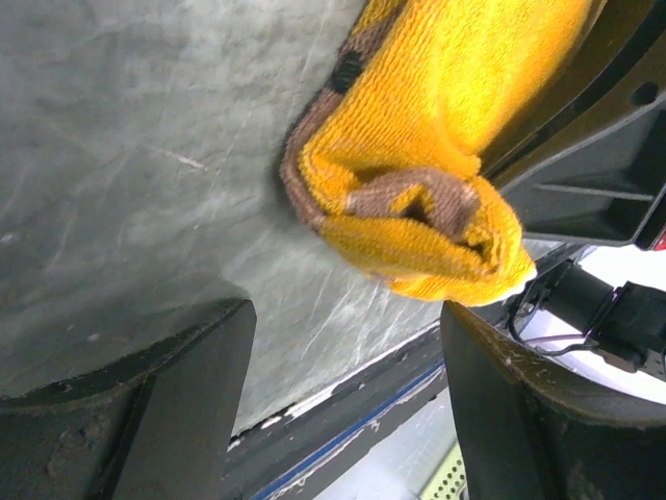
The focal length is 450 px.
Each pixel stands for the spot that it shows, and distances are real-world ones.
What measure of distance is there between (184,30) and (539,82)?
13.5 centimetres

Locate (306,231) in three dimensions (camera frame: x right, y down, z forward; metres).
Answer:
(-0.009, -0.006, 0.156)

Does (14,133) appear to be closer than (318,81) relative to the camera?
Yes

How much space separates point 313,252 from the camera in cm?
16.6

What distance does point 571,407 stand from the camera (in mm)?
61

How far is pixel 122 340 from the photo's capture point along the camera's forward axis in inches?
4.90

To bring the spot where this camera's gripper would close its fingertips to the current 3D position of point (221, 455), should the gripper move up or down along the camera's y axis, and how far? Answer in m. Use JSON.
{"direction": "down", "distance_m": 0.036}

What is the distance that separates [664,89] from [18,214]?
18.5cm

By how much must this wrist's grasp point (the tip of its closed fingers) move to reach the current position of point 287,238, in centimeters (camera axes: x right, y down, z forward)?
(-1.9, -2.2, 0.1)

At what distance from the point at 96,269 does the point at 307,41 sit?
76mm

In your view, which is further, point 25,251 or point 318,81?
point 318,81

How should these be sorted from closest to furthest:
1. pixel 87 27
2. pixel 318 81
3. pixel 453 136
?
pixel 87 27, pixel 318 81, pixel 453 136

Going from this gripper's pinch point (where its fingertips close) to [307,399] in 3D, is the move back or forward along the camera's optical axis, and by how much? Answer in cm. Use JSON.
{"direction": "forward", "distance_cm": 7.8}

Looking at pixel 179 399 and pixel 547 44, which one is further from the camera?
pixel 547 44

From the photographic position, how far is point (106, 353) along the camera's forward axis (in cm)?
12.3

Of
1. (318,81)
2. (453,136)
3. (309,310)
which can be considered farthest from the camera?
(309,310)

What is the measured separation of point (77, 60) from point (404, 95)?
0.07 meters

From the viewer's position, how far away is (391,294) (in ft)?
0.76

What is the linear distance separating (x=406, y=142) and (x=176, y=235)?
6.8 cm

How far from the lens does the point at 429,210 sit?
123mm

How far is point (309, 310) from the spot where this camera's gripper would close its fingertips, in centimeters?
3.8

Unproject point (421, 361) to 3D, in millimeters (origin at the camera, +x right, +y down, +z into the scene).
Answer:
(66, 82, 326)

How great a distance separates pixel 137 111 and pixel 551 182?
145mm

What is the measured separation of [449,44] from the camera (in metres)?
0.12

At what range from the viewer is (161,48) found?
9.2cm

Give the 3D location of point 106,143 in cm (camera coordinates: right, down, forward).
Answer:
(-4.6, -2.2, 9.5)

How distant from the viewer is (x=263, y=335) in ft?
0.56
